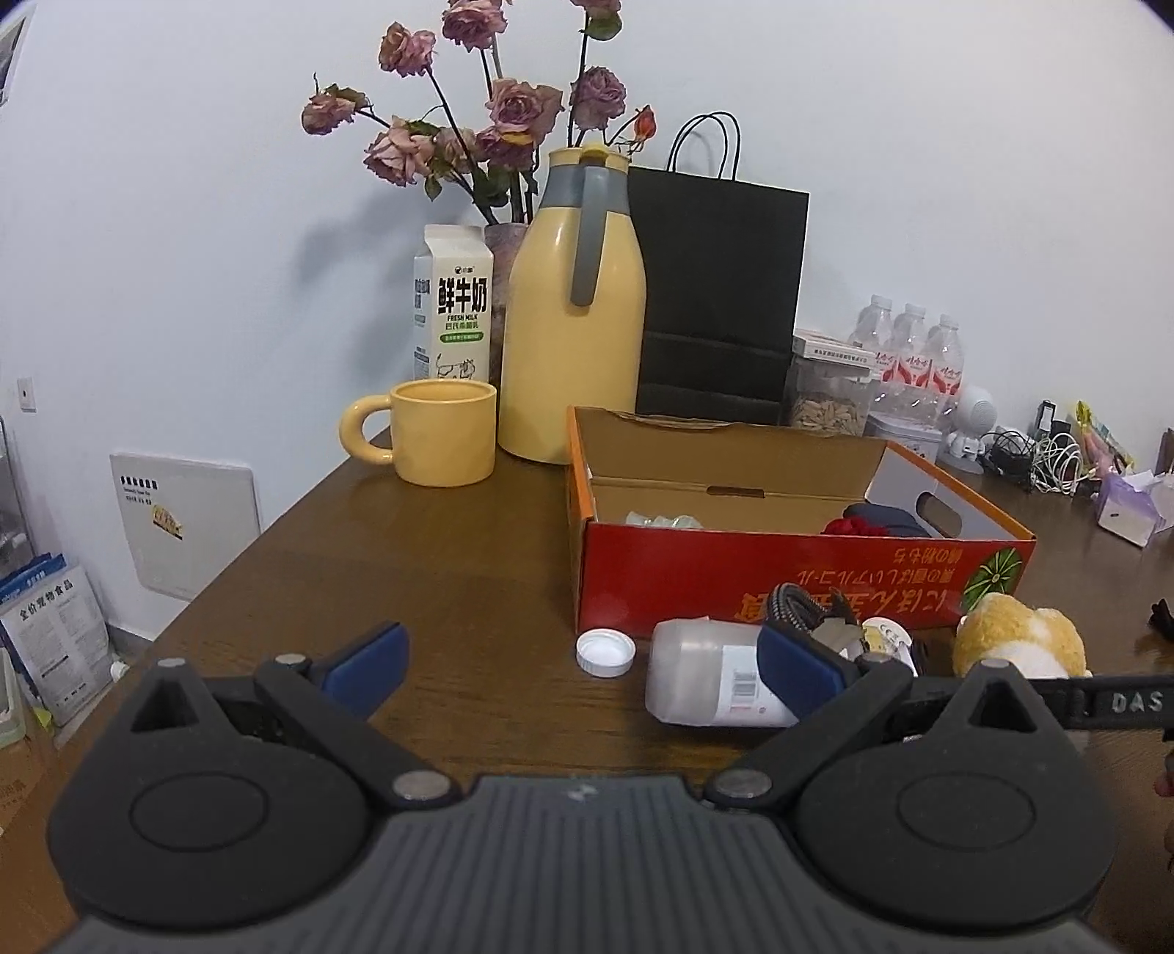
Prompt: Stretching a string straight from the camera to each, which of the yellow mug or the loose white cap at column 605, row 652 needs more string?
Response: the yellow mug

Prompt: With x increasing to the right across the image, is the x-coordinate of the yellow mug greater than that of the white plastic bottle at column 704, row 682?
Response: no

Prompt: If the picture loses rows of pixels from its bottom, does the loose white cap at column 605, row 652 outlast the yellow jug?
Response: no

